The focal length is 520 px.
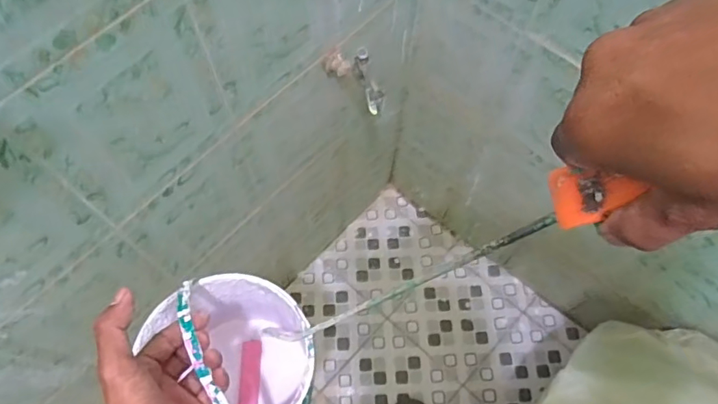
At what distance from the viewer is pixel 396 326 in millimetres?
1335

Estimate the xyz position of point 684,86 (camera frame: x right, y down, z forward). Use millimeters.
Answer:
(89, -31, 145)

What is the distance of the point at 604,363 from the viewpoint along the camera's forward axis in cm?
91.7

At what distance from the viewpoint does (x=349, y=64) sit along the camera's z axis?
0.762 m

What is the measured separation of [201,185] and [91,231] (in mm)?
167

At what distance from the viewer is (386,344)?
52.04 inches

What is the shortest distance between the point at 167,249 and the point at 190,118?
248mm

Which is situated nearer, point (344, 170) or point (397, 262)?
point (344, 170)

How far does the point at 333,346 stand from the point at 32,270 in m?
0.847

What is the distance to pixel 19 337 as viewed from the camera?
638 mm

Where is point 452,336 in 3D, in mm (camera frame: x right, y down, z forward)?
(243, 350, 1323)

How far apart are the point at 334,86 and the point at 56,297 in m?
0.510

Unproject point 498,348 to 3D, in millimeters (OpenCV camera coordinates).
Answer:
(358, 378, 1313)

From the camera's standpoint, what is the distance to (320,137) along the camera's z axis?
962mm

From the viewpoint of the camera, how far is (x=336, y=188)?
3.922 feet

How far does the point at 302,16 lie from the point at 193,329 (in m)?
0.434

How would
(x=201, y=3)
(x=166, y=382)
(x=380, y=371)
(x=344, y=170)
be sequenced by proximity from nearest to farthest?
(x=166, y=382), (x=201, y=3), (x=344, y=170), (x=380, y=371)

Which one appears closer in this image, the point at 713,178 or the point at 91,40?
the point at 713,178

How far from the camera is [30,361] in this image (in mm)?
688

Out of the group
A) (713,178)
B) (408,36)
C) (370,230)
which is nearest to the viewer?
(713,178)

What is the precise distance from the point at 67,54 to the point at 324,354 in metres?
1.010

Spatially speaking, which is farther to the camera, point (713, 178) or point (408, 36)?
point (408, 36)

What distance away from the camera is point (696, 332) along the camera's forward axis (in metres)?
1.004
